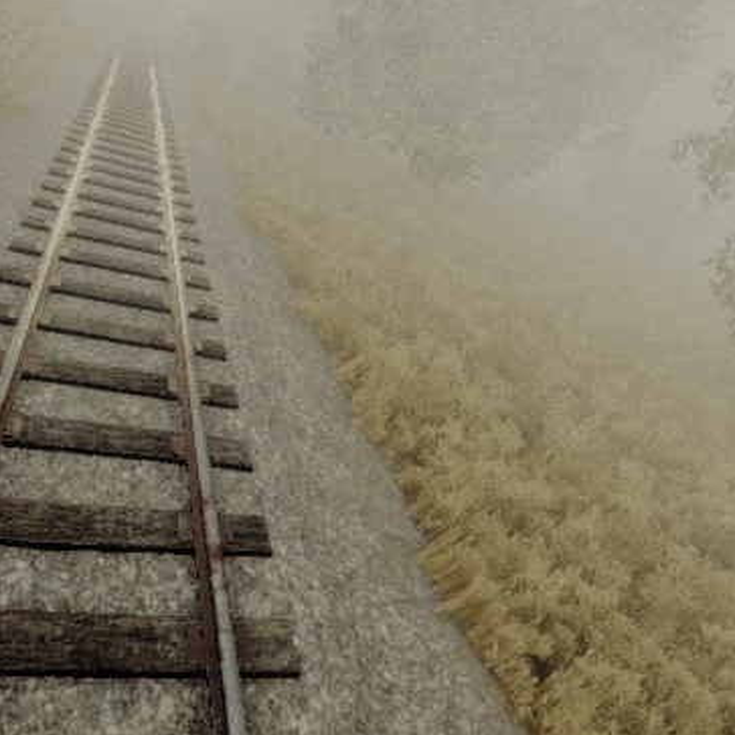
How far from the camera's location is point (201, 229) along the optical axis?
36.1 feet

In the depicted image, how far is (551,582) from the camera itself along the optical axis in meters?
6.31

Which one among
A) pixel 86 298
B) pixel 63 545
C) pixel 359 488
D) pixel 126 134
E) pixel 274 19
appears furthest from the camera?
pixel 274 19

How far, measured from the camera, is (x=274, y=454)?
5.80 meters

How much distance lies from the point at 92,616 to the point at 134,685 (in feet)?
1.59

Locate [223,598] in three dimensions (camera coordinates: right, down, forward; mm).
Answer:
(-876, 1398, 3788)

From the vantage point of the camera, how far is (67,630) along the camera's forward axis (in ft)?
11.2

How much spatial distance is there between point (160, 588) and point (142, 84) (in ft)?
83.0

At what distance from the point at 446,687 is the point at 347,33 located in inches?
759

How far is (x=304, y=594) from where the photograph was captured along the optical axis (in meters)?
4.39

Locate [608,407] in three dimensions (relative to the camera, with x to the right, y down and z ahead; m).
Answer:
(3.91, 0.69, 10.94)

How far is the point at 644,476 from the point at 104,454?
7354 mm

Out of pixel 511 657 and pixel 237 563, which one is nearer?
pixel 237 563

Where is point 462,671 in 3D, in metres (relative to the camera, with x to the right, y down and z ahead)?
(0.65, 2.13, 4.48)

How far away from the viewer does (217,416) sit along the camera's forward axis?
6.00 meters

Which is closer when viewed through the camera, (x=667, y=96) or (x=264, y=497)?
(x=264, y=497)

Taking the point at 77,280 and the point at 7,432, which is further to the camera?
the point at 77,280

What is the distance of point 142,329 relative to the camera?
6.92m

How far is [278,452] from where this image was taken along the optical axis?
5.88 metres

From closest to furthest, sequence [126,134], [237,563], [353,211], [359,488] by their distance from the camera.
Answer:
[237,563] < [359,488] < [126,134] < [353,211]

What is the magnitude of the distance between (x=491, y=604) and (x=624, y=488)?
3486mm

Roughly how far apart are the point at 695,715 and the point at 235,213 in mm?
11336

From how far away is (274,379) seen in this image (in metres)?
7.38
